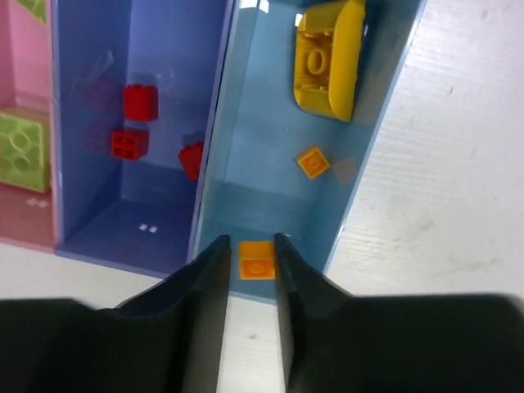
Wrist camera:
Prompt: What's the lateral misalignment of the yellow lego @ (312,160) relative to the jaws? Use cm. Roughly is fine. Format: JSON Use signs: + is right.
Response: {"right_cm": 4}

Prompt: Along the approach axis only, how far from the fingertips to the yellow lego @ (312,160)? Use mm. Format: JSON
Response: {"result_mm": 74}

